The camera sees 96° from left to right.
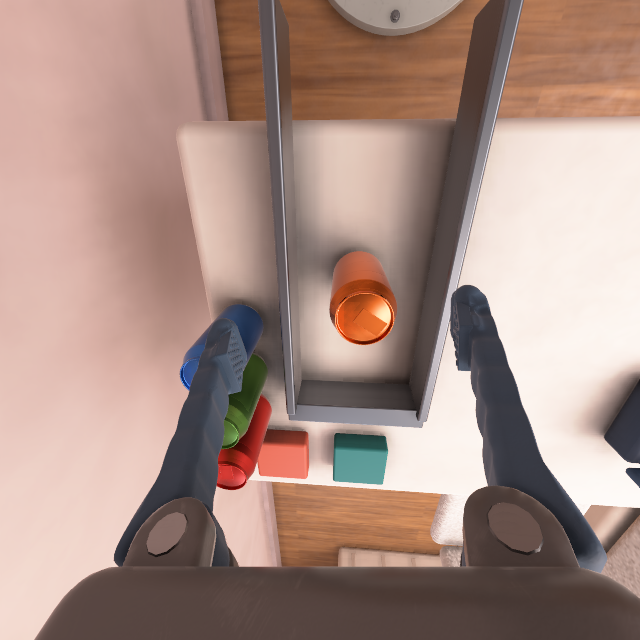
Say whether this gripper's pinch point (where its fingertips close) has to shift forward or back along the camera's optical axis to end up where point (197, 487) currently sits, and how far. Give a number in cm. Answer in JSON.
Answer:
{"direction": "back", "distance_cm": 8.9}

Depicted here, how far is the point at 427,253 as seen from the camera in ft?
1.036

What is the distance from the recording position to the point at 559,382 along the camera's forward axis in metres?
0.378

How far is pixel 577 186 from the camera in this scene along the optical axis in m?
0.277

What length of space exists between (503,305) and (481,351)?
0.271 meters

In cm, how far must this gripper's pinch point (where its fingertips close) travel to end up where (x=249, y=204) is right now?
20.1

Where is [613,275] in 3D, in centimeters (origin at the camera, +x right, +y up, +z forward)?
(31.7, 4.8, 31.2)

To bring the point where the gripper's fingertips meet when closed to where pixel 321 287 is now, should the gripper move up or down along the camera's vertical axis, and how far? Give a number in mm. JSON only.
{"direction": "up", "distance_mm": 42}

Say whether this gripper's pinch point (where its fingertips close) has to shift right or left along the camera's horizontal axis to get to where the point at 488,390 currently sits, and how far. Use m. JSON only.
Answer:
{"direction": "right", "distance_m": 0.043}

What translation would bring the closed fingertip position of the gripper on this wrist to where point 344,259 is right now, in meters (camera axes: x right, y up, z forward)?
(0.013, 0.066, 0.121)

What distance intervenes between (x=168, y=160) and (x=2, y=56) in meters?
0.346

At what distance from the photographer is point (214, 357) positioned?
0.144 meters

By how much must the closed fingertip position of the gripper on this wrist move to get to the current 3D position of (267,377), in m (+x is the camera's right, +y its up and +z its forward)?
(-0.088, -0.079, 0.234)

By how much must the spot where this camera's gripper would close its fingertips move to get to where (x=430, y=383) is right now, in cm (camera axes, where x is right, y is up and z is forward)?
(11.0, -6.8, 14.5)

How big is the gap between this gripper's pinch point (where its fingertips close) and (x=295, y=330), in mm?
160

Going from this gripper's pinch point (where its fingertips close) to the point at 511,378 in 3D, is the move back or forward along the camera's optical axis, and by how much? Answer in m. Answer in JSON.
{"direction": "back", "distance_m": 0.080}

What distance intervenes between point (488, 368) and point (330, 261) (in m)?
0.244

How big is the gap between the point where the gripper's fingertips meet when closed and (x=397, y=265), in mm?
178

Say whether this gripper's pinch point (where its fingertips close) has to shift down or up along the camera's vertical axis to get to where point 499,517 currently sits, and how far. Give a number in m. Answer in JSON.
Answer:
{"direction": "down", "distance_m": 0.037}

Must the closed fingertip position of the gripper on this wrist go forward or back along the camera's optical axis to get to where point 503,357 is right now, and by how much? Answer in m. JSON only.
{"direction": "back", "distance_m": 0.069}
